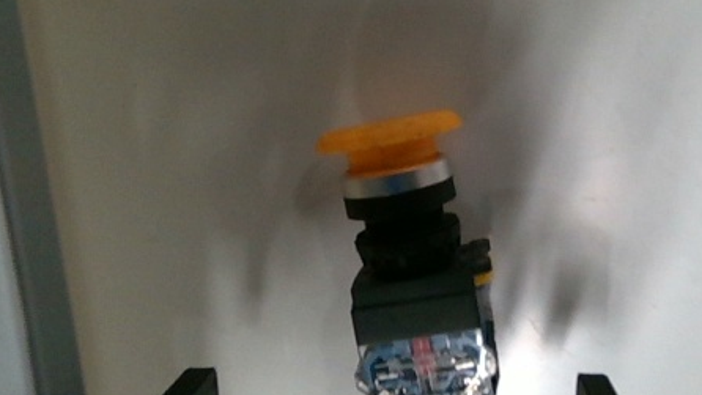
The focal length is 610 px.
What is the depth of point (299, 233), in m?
0.18
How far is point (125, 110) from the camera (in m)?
0.18
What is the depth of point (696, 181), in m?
0.17
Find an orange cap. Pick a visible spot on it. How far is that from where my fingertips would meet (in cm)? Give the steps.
Where the fingertips would meet: at (402, 387), depth ≈ 16.4 cm
Orange cap: at (399, 143), depth ≈ 15.2 cm
Forward = object depth − fingertip depth = 15.2 − 16.4 = -1.2 cm
Right of the fingertips ≈ 0.0 cm
Down from the fingertips ≈ -6.5 cm
Distance = √(forward² + right² + down²) = √((-1.2)² + 0.0² + (-6.5)²) = 6.6 cm
